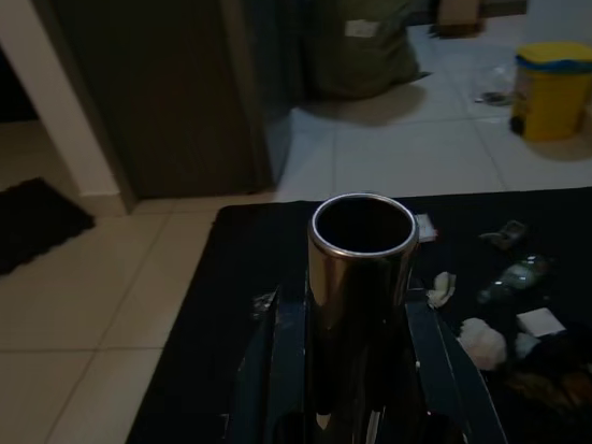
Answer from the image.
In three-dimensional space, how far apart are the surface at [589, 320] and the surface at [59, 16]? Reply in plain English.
roughly 1418 millimetres

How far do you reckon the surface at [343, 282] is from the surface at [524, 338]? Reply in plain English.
About 911 millimetres, straight-line.

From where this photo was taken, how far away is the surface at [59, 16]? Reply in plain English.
1125 millimetres, roughly.

